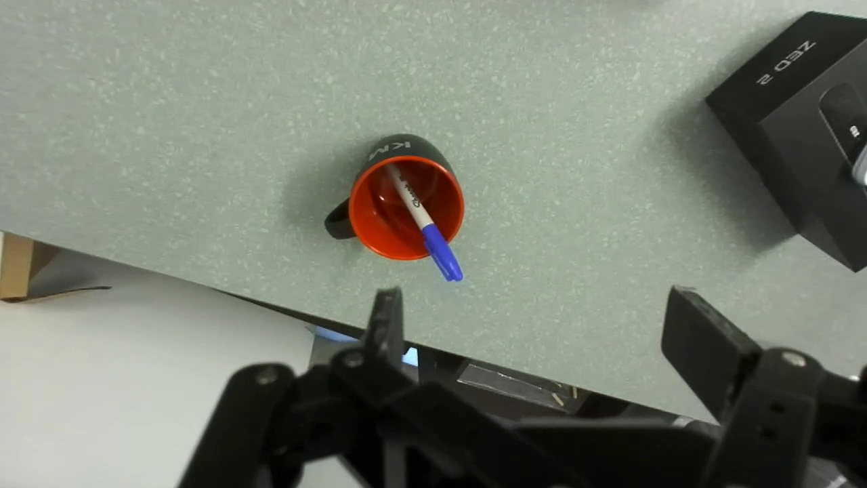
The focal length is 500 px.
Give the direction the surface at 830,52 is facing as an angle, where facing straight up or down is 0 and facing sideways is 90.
87°

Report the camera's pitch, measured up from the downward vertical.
30°

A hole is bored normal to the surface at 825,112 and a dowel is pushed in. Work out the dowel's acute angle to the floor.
89°

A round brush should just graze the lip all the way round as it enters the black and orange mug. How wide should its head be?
8.3 centimetres

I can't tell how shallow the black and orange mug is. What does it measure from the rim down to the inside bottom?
7.5 centimetres

